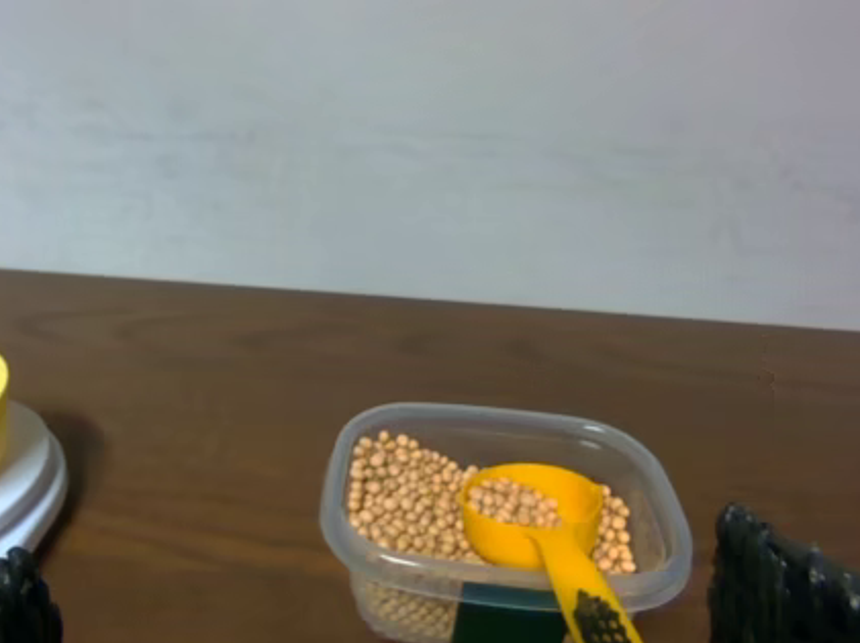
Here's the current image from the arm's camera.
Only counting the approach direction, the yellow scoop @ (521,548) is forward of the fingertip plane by 15 cm.
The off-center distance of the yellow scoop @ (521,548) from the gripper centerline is 7 cm to the right.
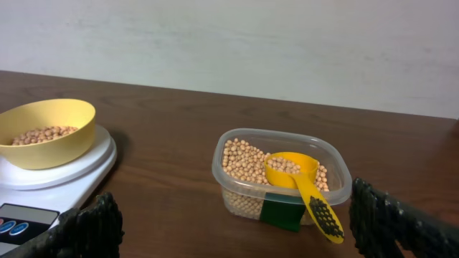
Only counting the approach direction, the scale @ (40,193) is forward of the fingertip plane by 14 cm.
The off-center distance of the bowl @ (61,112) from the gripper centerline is 25 cm to the left.
